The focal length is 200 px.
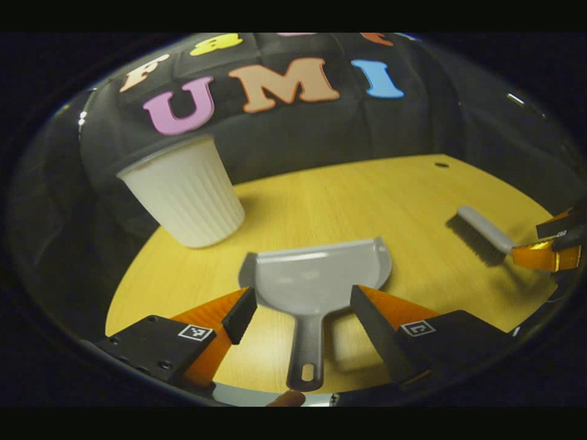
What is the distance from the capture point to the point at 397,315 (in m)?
0.085

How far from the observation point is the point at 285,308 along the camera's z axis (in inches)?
8.04

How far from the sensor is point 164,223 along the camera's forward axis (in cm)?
30.6

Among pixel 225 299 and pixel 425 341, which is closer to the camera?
pixel 425 341

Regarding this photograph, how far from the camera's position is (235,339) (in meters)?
0.094

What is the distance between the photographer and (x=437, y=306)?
152 mm

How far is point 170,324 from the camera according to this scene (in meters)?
0.072

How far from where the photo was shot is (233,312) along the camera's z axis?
0.328 ft

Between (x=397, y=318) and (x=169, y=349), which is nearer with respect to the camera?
(x=169, y=349)

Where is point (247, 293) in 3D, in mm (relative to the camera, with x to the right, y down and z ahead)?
(-33, 59, 127)

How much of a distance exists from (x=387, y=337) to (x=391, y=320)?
0.49 inches

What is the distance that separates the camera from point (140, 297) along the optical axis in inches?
10.08

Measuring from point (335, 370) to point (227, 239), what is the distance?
0.320m

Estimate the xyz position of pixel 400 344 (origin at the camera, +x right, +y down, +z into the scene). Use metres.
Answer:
(0.045, 0.061, 0.058)

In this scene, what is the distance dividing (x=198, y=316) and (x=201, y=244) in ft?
0.942

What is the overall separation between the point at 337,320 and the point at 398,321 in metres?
0.118

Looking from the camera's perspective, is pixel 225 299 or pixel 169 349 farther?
pixel 225 299
